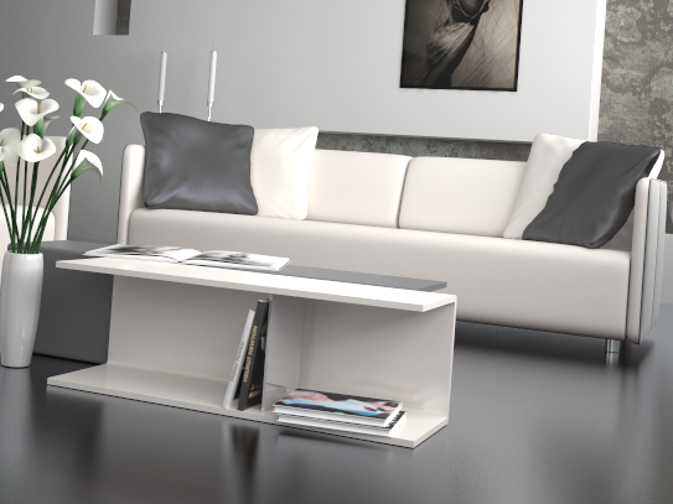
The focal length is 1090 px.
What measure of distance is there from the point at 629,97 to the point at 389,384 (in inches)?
172

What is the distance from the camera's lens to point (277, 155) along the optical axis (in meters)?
5.11

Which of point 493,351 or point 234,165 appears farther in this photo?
point 234,165

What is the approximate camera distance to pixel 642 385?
3.51 meters

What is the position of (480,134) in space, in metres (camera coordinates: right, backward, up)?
(0.87, -6.69, 0.72)

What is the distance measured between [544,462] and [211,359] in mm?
942

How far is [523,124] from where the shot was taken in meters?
6.58

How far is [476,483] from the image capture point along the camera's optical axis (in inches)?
87.1

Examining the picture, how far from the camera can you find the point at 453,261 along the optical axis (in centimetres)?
428

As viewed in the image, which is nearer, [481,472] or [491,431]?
[481,472]

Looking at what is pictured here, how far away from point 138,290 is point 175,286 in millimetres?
117

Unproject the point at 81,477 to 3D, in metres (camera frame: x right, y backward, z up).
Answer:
(-0.47, -2.01, -0.41)

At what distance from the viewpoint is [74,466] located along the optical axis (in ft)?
6.83

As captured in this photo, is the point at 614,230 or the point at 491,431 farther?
the point at 614,230

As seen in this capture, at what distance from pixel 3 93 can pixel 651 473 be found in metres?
6.73

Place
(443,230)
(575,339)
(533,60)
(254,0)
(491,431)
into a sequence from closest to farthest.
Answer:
(491,431)
(575,339)
(443,230)
(533,60)
(254,0)

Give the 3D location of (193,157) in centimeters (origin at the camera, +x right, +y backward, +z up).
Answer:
(-65, -492, 43)

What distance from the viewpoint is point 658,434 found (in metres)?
2.82

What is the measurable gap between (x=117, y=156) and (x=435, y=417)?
5.43m

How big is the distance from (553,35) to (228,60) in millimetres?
2192

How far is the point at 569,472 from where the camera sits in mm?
2363

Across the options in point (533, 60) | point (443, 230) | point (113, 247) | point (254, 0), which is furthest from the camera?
point (254, 0)

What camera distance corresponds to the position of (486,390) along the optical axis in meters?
3.21
